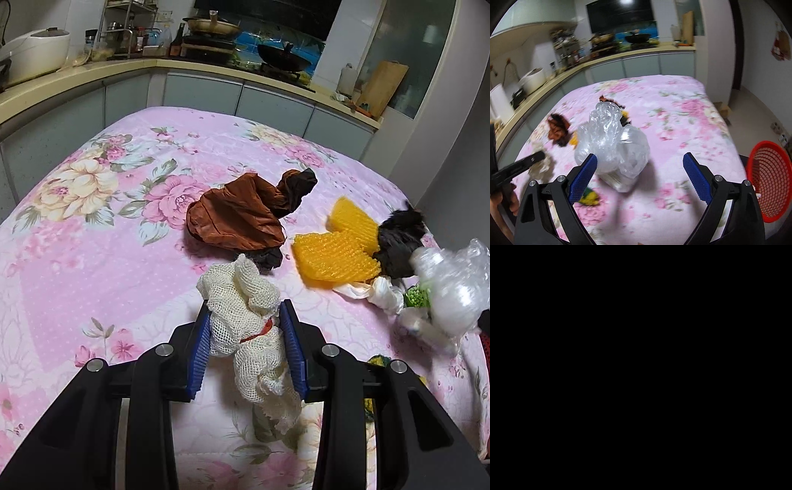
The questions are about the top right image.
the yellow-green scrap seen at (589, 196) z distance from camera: 13 cm
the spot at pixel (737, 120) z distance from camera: 107 cm
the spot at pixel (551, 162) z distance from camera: 21 cm
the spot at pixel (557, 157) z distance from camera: 22 cm
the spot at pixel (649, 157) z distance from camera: 19 cm
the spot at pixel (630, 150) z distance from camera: 12 cm
